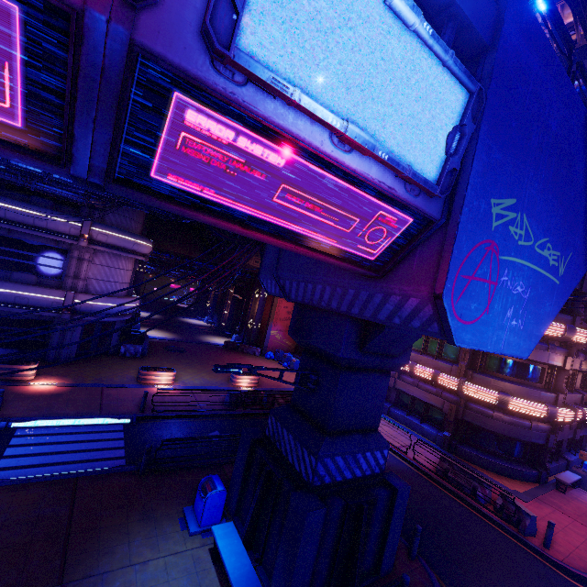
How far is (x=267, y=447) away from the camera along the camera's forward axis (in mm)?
9508

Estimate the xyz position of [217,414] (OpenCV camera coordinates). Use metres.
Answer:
(-4.35, 6.94, 16.89)

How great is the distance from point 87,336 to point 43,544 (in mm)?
15799

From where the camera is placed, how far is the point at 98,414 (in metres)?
14.0

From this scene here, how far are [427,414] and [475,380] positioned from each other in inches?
180

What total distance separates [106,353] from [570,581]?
27.7 meters

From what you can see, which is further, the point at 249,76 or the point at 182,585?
the point at 182,585

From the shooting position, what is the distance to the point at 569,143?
21.9ft

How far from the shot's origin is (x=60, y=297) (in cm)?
1808

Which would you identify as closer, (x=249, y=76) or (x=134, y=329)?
(x=249, y=76)

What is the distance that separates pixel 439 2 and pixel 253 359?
30.2m

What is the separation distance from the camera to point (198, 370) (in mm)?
23812

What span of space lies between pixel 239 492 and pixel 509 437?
17.0m

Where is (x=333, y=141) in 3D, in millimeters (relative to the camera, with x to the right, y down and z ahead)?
(496, -1886, 3646)

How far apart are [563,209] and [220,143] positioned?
318 inches

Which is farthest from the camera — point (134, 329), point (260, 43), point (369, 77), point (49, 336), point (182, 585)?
point (134, 329)

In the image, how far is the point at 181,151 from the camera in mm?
3314

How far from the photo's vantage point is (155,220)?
28.3 m

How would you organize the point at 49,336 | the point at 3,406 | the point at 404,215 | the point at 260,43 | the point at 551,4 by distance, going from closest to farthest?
the point at 260,43 → the point at 404,215 → the point at 551,4 → the point at 3,406 → the point at 49,336

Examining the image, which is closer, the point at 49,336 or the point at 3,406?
the point at 3,406

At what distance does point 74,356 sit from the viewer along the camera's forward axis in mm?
19859

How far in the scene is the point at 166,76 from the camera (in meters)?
2.77

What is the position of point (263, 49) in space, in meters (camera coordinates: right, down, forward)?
(-0.28, -2.31, 2.78)
